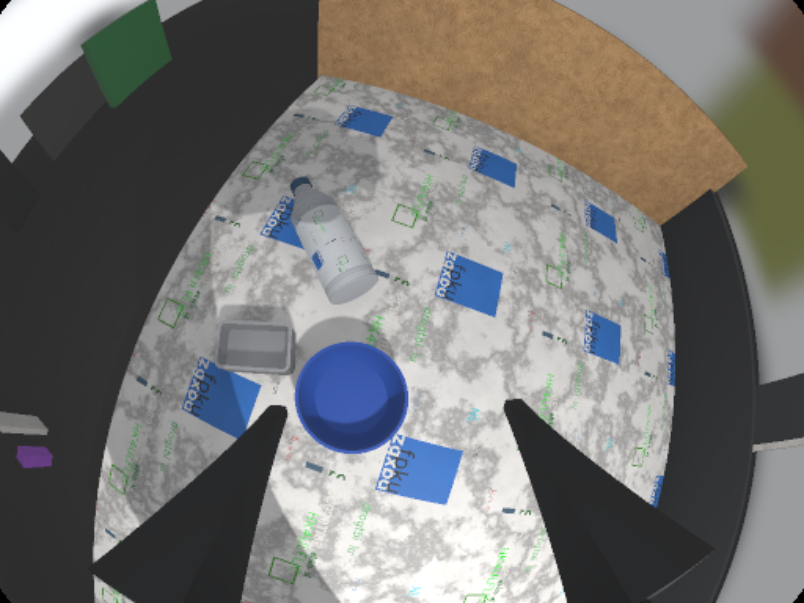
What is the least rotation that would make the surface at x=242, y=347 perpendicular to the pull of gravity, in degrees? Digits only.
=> 0
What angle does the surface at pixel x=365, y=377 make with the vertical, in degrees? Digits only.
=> 89
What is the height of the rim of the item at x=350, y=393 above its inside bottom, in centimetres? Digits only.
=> 4
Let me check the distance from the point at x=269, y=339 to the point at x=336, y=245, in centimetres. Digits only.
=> 14
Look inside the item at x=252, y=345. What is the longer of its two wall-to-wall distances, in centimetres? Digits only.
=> 9
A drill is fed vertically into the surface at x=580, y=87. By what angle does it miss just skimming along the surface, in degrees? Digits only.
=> 0
